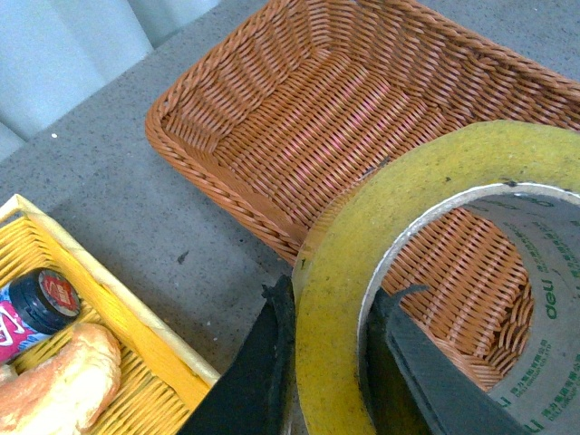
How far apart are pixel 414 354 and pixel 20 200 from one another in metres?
0.29

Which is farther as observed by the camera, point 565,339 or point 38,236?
point 38,236

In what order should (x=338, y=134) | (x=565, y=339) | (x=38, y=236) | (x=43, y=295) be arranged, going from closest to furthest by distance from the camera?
1. (x=565, y=339)
2. (x=43, y=295)
3. (x=38, y=236)
4. (x=338, y=134)

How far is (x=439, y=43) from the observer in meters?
0.31

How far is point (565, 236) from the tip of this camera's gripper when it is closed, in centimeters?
7.5

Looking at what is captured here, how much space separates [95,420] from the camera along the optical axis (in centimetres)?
23.2

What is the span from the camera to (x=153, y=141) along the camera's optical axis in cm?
26.9

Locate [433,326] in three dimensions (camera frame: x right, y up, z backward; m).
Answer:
(0.105, -0.075, -0.262)

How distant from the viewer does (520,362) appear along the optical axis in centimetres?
12.7

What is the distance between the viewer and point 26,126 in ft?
1.17

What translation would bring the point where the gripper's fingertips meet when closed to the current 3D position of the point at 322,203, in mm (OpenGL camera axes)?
(17, 35, -201)

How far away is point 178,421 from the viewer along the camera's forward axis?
250mm

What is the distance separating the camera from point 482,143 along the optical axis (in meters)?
0.09

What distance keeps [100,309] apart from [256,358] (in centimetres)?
24.2

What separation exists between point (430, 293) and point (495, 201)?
0.582ft

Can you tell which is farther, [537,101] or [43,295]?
[537,101]

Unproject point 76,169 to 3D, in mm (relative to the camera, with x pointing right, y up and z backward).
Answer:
(-203, 52, -342)

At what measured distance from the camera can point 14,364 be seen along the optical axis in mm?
268

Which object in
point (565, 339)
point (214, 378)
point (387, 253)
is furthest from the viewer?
point (214, 378)

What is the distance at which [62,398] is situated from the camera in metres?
0.22

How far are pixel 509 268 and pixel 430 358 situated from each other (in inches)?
9.77

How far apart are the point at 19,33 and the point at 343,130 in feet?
0.94

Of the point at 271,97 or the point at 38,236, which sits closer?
the point at 38,236

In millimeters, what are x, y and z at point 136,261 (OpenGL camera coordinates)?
(-128, -32, -303)

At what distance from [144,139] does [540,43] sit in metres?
0.41

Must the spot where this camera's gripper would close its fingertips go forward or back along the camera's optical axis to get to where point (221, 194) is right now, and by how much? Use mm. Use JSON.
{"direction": "forward", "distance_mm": 148}

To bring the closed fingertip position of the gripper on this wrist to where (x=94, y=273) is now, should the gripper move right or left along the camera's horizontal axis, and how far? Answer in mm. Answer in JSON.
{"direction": "left", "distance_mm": 137}
